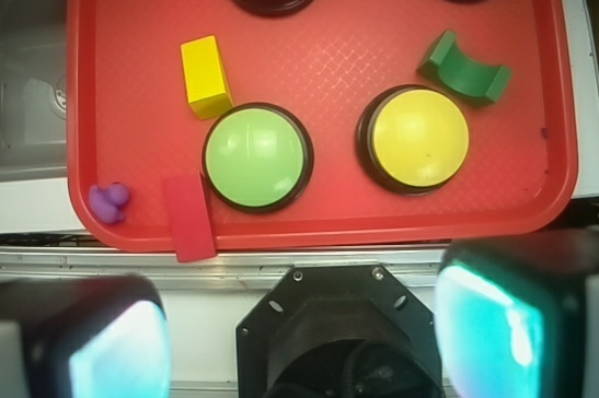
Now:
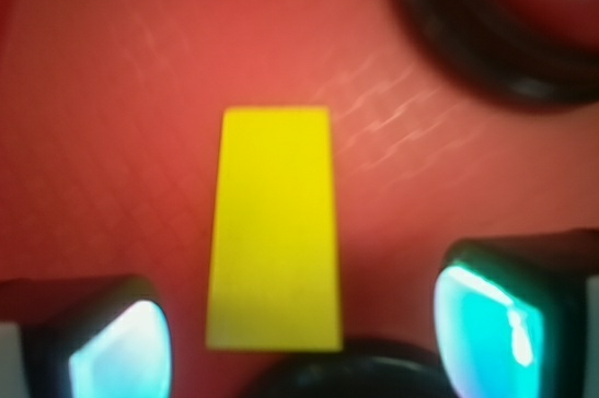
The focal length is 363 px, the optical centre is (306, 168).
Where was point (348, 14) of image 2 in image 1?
out of view
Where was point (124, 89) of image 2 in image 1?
[147, 44]
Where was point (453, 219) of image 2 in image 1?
[270, 57]
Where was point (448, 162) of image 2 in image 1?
[264, 38]
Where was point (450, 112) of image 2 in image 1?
[260, 22]
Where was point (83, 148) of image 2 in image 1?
[137, 67]
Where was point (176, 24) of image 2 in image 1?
[159, 17]
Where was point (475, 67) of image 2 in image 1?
[261, 4]
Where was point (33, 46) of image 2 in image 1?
[108, 38]
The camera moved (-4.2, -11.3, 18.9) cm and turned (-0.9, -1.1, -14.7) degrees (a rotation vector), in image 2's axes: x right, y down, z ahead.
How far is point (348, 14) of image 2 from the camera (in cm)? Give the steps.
Match in image 1: out of view, so can't triangulate
Depth ≈ 10.6 cm
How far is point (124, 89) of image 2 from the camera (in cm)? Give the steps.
Match in image 1: (147, 44)
Lens distortion: small
With the camera's turn undone = (147, 44) rotated by (0.9, 1.1, 14.7) degrees = (191, 3)
Shift in y = 3 - 89 = -86 px
Pixels from centre = 3 - 168 = -165 px
Depth = (focal length · move down - pixels from centre · move ahead) / shift = (363 · (-11.3) - (-165) · 18.9) / (-86) = (-4101.9 - (-3118.5)) / (-86) = -983.4 / (-86) = 11.4 cm
